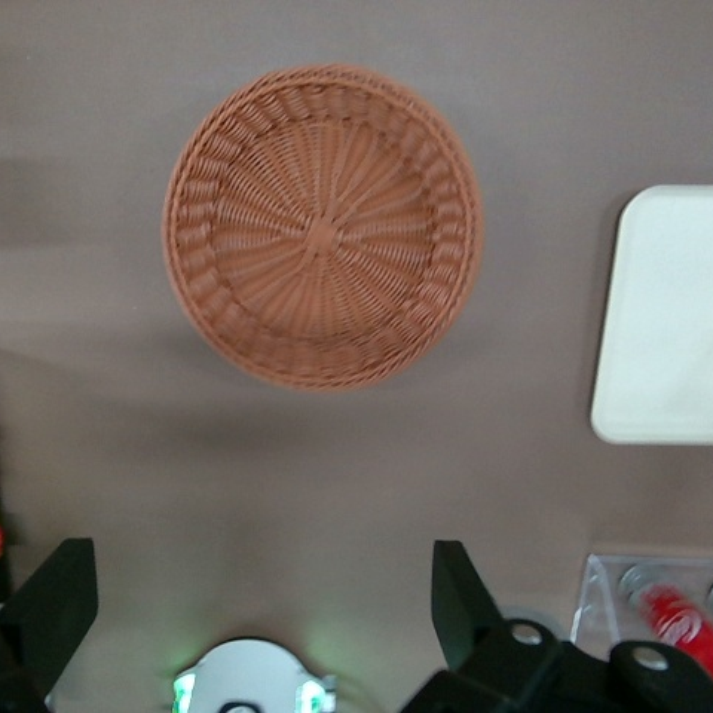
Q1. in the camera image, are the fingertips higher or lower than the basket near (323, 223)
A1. Lower.

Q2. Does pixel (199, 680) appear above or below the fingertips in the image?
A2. Below.

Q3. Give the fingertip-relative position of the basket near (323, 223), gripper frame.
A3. Right 2.6cm, up 12.1cm, forward 42.4cm.

